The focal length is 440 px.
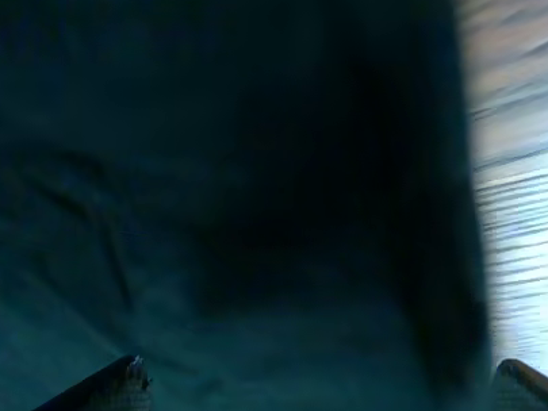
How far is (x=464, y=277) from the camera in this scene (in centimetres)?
9.2

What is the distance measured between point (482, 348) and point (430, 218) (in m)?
0.036

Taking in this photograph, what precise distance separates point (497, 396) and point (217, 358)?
0.067m

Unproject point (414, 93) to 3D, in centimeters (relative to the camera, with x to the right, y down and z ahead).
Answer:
(2.6, -2.1, 8.0)

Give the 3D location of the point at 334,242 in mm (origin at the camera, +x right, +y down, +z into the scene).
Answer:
(13, 8, 95)

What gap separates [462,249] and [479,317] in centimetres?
1.8

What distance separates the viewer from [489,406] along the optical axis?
0.338 feet

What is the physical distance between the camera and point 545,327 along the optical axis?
94 millimetres

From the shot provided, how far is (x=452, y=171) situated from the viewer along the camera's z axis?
8.4 cm

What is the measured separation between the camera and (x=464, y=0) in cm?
7.2

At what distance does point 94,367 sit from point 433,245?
0.319 feet

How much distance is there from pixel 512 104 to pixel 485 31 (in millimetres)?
14

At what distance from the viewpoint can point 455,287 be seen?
3.67 inches

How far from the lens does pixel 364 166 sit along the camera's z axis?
0.087 metres

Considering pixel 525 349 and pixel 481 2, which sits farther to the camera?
pixel 525 349

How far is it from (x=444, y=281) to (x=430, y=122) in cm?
3.6

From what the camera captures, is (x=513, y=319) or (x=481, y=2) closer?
(x=481, y=2)

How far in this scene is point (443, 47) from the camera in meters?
0.076

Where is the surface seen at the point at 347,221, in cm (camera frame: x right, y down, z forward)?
(1.6, 0.3, 9.2)

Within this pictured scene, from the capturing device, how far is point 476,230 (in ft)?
0.288
